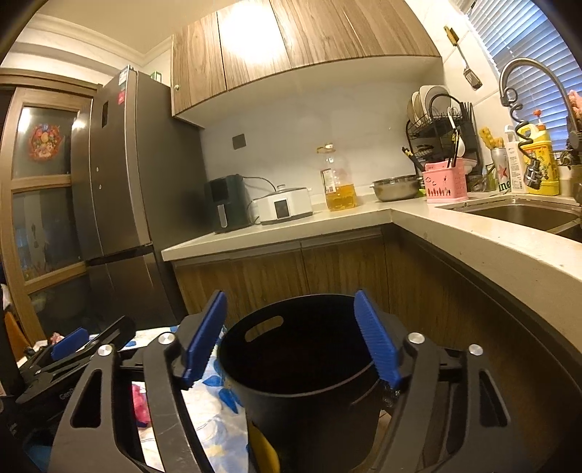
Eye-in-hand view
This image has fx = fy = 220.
**Question:** Of the two, point (329, 86) and point (238, 155), which is closest to the camera?
**Answer:** Point (329, 86).

**Question:** How far does the camera sit from point (200, 187)? No need to be exact.
**Answer:** 1.33m.

**Question:** What depth would a depth sensor at the camera report for point (363, 119)? No need to be exact.
**Answer:** 1.16m.

